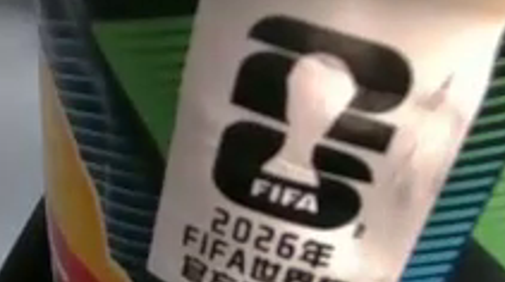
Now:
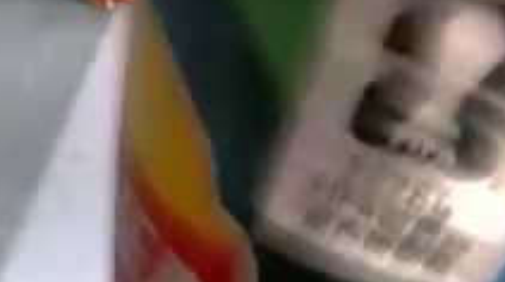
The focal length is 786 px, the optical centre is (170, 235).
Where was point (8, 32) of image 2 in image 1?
[1, 54]
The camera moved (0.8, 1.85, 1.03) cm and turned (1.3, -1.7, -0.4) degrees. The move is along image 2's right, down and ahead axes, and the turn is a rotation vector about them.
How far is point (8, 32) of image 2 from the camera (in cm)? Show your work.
Match in image 1: (1, 54)
Lens distortion: small
With the camera's turn undone = (1, 54) rotated by (-1.3, 1.7, 0.4) degrees = (27, 73)
Shift in y = 73 − 32 = 41 px
Pixels from centre = 73 − 235 = -162 px
Depth = (focal length × move down − pixels from centre × move ahead) ÷ shift = (786 × 1.85 − (-162) × 1.03) ÷ 41 = (1454.1 − (-166.86)) ÷ 41 = 1620.96 ÷ 41 = 39.5 cm
